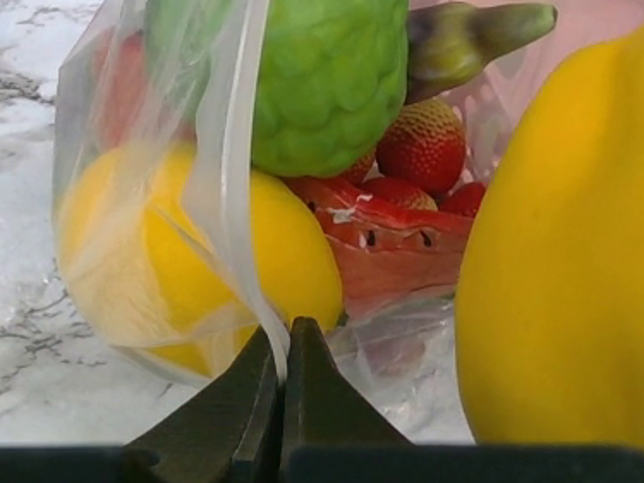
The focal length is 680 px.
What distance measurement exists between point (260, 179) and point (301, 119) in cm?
2.6

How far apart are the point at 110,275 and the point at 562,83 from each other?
12.0 centimetres

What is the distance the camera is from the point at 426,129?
0.228m

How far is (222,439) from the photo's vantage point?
0.264ft

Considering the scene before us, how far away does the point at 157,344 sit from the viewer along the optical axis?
0.581ft

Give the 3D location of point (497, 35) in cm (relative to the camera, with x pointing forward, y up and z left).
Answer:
(18.9, 5.8, -4.9)

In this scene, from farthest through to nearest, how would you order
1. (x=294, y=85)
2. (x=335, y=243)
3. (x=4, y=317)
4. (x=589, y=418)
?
(x=4, y=317) → (x=335, y=243) → (x=294, y=85) → (x=589, y=418)

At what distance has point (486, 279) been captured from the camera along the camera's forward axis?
11.4 cm

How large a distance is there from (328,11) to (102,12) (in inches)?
7.73

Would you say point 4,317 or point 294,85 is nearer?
point 294,85

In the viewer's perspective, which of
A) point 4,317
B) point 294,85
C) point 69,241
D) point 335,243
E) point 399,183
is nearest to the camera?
point 294,85

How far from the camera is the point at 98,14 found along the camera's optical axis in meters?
0.313

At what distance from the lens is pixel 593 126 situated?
0.110 meters

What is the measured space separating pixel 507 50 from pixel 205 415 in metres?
0.145

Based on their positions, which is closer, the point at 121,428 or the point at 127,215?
the point at 127,215

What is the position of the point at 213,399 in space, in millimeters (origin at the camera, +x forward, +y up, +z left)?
(95, -22, 15)

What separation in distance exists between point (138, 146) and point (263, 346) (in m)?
0.079

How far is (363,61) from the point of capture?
163 millimetres

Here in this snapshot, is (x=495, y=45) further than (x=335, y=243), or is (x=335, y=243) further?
(x=335, y=243)

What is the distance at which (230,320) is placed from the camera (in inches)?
6.64

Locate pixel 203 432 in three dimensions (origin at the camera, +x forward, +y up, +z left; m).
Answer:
(0.083, -0.023, 0.015)

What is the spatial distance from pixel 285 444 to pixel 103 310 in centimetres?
11.5

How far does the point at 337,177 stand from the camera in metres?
0.217
